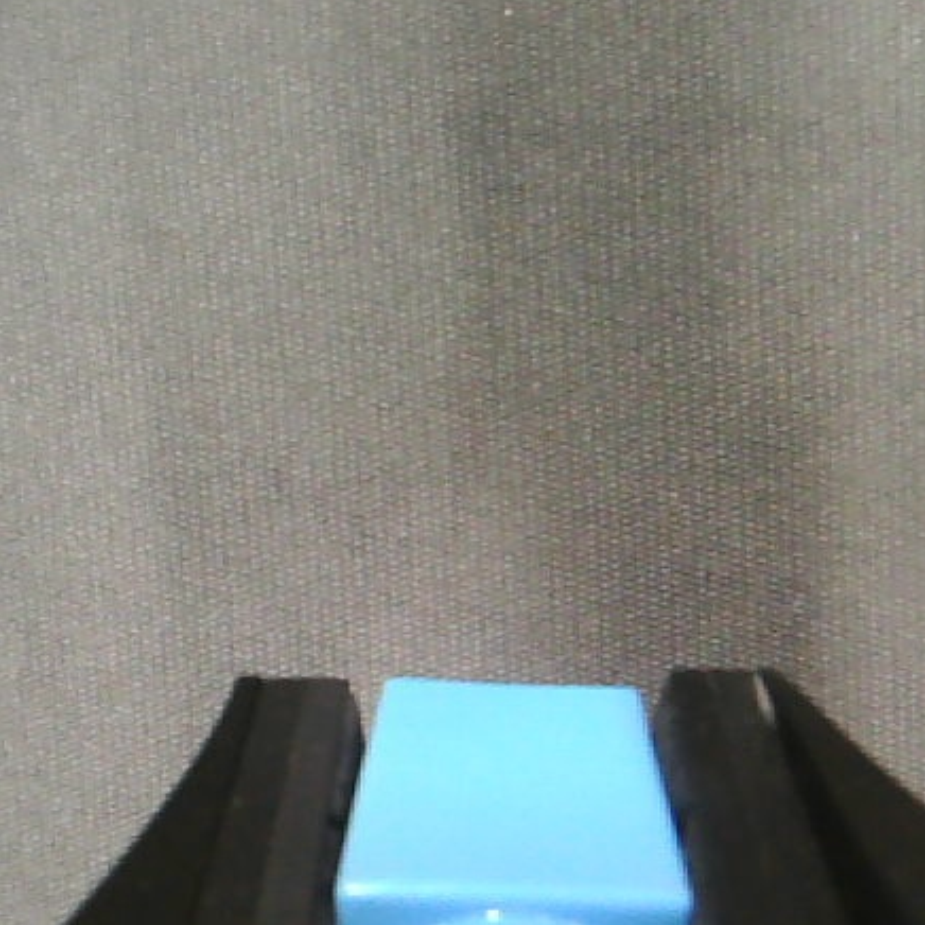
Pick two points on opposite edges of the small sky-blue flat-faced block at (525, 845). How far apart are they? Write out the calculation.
Physical size ≈ 2.7 cm
Edges: (346, 845), (677, 845)
Apparent size = 677 - 346 = 331 px
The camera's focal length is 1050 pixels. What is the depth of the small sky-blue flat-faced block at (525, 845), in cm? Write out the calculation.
Distance from the camera = focal length · physical size / apparent size = 1050 · 2.7 / 331 = 8.6 cm
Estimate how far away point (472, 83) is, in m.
0.21
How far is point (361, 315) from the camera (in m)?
0.22
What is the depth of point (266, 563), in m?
0.23
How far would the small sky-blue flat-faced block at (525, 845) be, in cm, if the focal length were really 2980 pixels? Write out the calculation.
Distance from the camera = focal length · physical size / apparent size = 2980 · 2.7 / 331 = 24.3 cm
